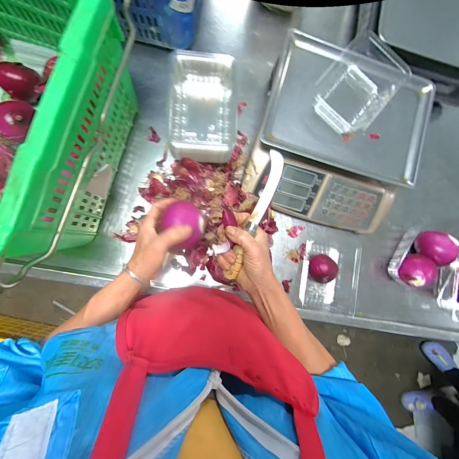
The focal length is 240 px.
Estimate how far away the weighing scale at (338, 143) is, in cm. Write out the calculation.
Edge pixels: (366, 55), (316, 223)
Actual size ≈ 36.9 cm
Size in pixels = √((366 − 316)² + (223 − 55)²) = 175 px
Depth = focal length × actual size / size in pixels = 240 × 36.9 / 175 = 50.6 cm
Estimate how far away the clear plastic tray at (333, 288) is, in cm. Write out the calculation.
Edge pixels: (334, 247), (325, 311)
Actual size ≈ 15.0 cm
Size in pixels = √((334 − 325)² + (311 − 247)²) = 65 px
Depth = focal length × actual size / size in pixels = 240 × 15.0 / 65 = 55.4 cm
